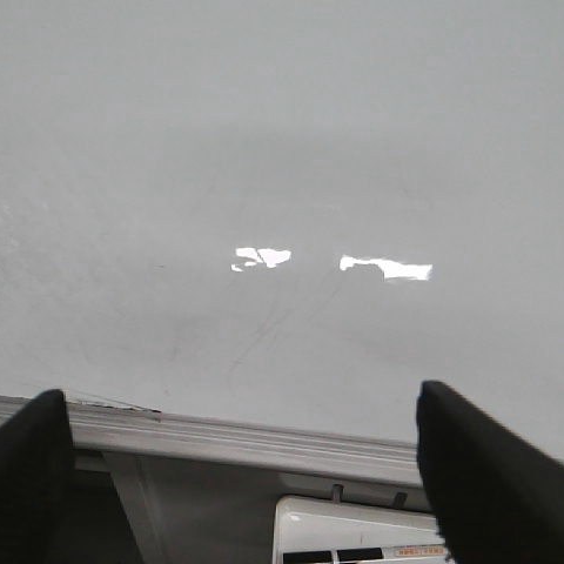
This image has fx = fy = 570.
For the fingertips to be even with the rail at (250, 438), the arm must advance 12 cm.
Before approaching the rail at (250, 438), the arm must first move 0 cm right and 9 cm down.
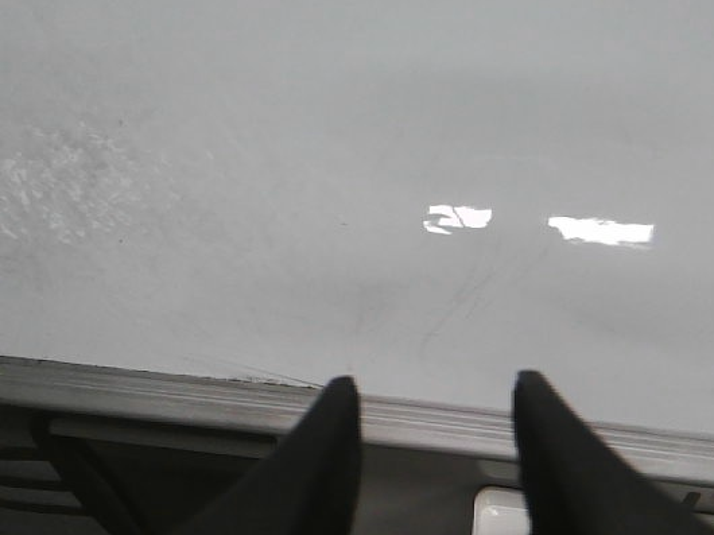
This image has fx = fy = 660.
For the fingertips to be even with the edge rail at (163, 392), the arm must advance 14 cm.
